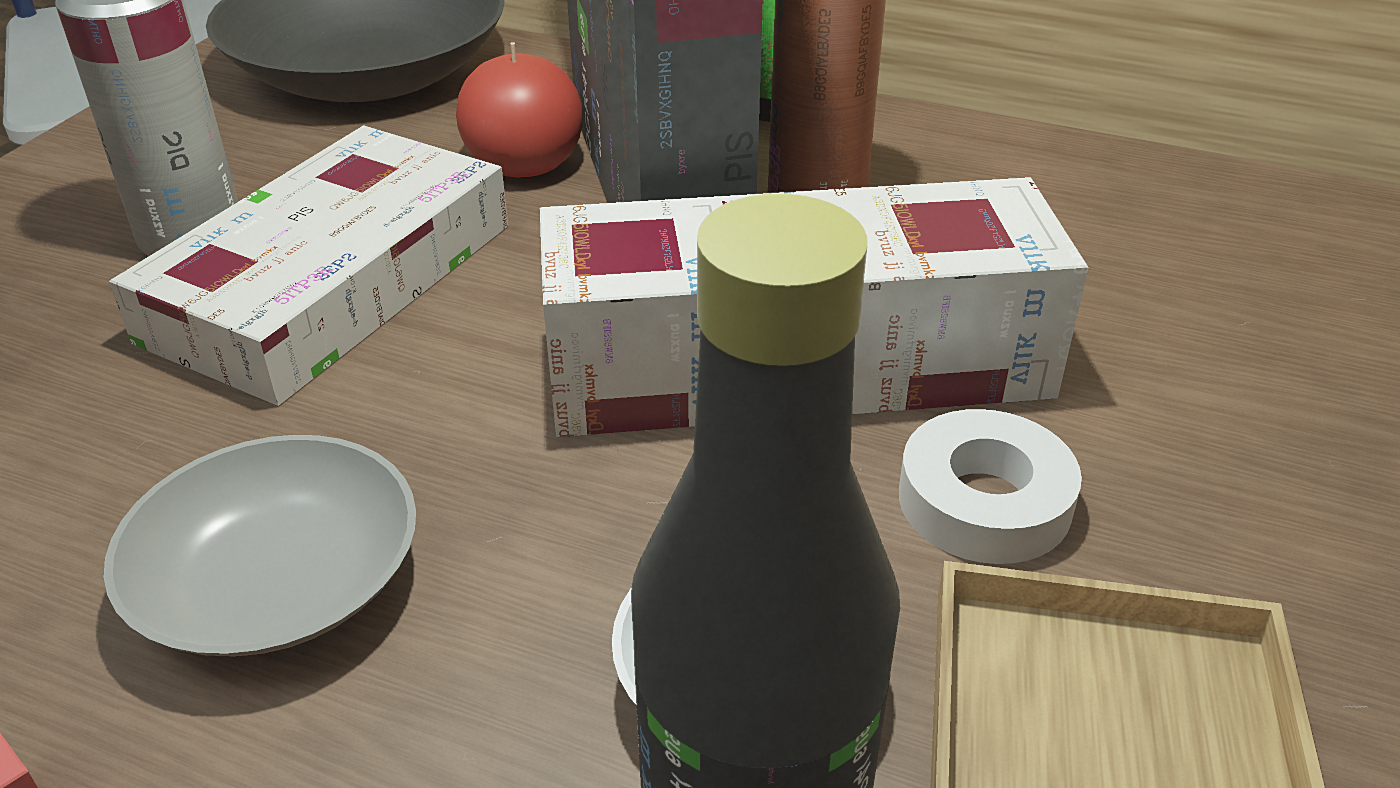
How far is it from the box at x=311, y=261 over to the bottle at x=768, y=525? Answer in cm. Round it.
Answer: approximately 38 centimetres
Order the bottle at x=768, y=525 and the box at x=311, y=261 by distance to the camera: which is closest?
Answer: the bottle
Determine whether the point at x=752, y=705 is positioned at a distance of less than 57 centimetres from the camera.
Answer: yes
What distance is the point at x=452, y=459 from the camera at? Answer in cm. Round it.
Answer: approximately 52 centimetres
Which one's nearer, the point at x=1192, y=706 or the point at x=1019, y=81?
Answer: the point at x=1192, y=706
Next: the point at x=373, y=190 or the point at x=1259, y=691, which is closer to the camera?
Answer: the point at x=1259, y=691
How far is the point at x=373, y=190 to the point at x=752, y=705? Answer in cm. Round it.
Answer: approximately 43 centimetres
